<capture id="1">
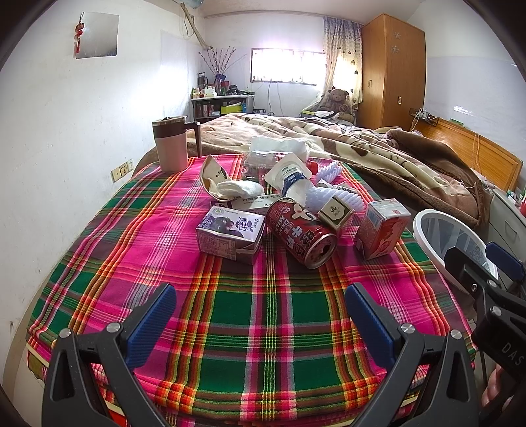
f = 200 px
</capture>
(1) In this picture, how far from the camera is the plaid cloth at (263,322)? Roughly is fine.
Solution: Maybe 17 centimetres.
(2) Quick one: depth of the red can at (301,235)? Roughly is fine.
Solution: 21 centimetres from the camera.
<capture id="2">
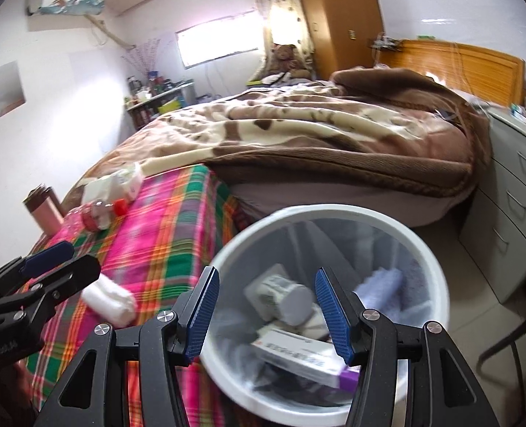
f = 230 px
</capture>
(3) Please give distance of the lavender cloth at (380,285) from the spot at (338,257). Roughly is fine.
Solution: ~9 centimetres
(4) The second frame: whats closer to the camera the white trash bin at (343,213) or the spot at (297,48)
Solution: The white trash bin at (343,213) is closer.
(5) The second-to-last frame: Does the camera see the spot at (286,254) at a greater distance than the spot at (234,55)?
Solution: Nope
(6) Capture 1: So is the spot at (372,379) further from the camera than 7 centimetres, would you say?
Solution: Yep
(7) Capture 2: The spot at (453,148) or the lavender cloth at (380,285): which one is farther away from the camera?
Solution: The spot at (453,148) is farther.
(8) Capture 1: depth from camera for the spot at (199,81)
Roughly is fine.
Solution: Approximately 204 centimetres.
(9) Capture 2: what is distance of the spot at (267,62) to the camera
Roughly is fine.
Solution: I'd say 206 centimetres.
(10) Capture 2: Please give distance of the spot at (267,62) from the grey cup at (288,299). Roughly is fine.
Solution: approx 251 centimetres
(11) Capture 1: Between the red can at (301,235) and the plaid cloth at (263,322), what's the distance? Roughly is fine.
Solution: roughly 10 centimetres
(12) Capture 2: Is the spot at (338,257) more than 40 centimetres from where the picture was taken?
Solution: Nope
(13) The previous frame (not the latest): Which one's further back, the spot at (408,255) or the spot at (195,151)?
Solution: The spot at (195,151) lies farther out.
